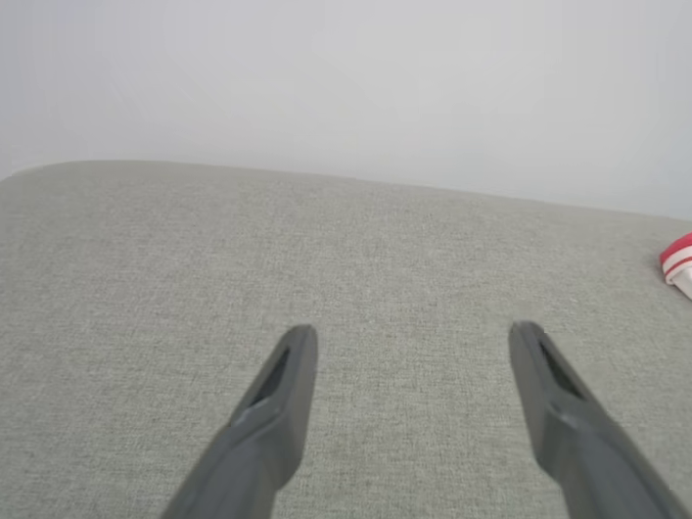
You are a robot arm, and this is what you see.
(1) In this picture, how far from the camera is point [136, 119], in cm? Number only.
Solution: 57.8
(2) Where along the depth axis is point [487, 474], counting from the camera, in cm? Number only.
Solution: 20.4
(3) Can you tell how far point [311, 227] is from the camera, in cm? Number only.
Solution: 36.3
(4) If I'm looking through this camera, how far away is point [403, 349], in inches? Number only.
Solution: 10.2
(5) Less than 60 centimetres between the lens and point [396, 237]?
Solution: yes
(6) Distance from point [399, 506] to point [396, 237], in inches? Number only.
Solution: 7.8
